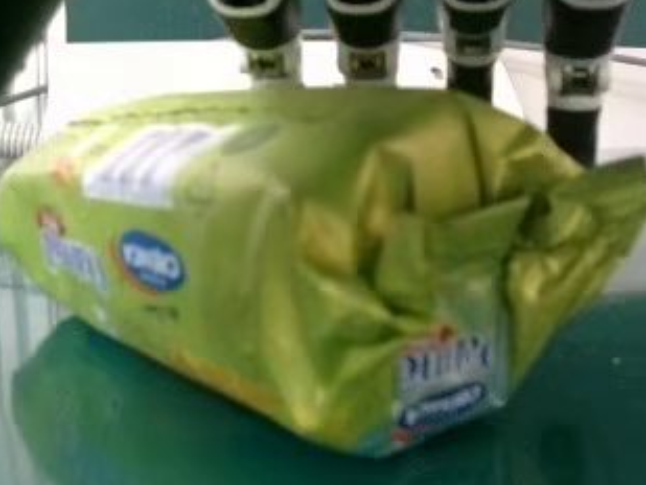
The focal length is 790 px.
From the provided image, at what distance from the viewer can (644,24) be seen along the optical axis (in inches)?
24.06

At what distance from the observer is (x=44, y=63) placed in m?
0.536

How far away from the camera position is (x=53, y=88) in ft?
1.618

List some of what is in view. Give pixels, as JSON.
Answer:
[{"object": "packet", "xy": [297, 241]}]

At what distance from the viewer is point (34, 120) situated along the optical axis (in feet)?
1.696

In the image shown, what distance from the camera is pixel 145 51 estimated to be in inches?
20.37
